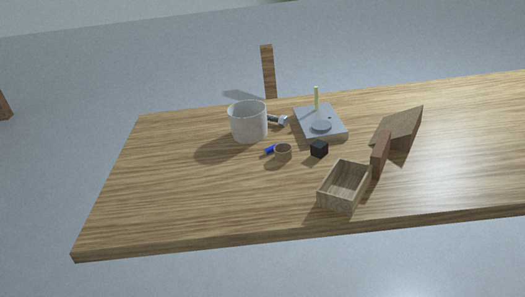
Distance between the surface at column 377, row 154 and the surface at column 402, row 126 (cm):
15 cm
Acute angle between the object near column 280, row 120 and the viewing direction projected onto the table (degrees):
52°
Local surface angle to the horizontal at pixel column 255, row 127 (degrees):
88°
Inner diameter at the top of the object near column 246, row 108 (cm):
9 cm
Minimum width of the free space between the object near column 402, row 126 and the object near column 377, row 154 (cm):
1 cm
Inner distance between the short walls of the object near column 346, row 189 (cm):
10 cm
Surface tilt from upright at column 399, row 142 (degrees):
0°
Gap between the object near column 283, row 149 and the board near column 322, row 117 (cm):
5 cm
